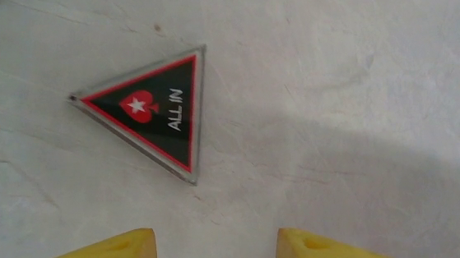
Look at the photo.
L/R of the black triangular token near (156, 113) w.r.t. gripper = left
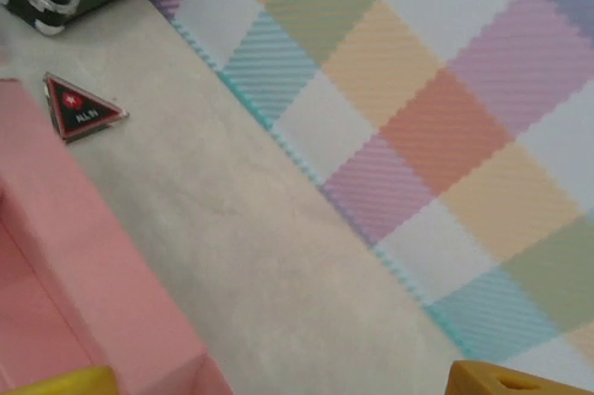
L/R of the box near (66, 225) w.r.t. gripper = left
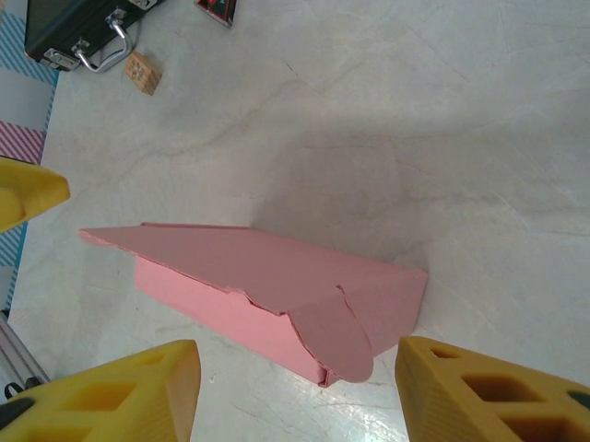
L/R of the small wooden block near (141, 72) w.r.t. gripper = left
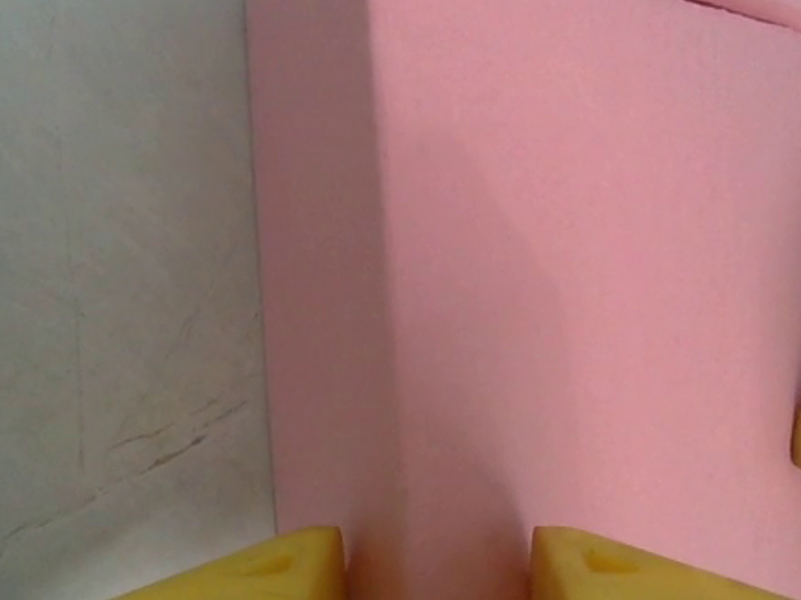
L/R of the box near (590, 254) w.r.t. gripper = right
